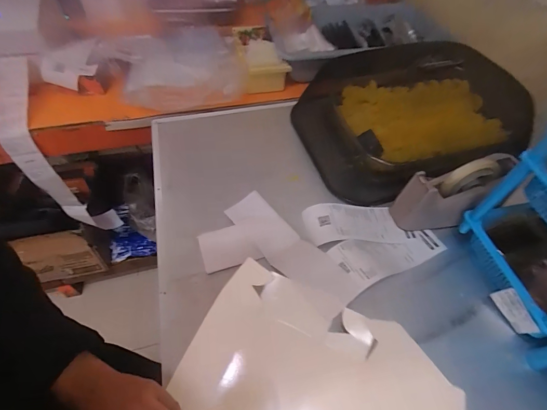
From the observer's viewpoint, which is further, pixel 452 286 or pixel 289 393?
pixel 452 286

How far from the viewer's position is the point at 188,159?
0.673 m

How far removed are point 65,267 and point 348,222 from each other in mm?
1059

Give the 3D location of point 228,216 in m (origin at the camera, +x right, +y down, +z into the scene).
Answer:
(-0.079, 0.019, 0.546)

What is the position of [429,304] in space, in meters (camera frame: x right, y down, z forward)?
(0.235, 0.150, 0.466)

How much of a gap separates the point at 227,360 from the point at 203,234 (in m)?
0.201

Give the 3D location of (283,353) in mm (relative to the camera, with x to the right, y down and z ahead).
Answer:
(14, 206, 431)

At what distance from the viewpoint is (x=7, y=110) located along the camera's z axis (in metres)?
0.676

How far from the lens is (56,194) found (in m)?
0.815

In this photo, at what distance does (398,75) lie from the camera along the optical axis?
0.727m

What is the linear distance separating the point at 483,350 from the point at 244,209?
0.413 meters

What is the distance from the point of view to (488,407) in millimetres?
399

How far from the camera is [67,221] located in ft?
3.651

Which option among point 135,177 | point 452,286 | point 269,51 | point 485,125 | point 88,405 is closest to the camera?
point 88,405

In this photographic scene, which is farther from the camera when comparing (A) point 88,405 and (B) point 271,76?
(B) point 271,76

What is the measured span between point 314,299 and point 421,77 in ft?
1.986

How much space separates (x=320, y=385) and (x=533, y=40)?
91.5 centimetres

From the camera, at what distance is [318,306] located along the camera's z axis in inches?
17.53

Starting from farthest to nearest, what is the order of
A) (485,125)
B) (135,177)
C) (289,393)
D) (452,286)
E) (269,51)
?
(135,177) → (269,51) → (485,125) → (452,286) → (289,393)

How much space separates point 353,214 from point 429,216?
0.413ft

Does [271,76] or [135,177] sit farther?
[135,177]

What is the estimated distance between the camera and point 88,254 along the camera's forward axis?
1075mm

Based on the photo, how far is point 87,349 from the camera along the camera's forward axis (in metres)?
0.355
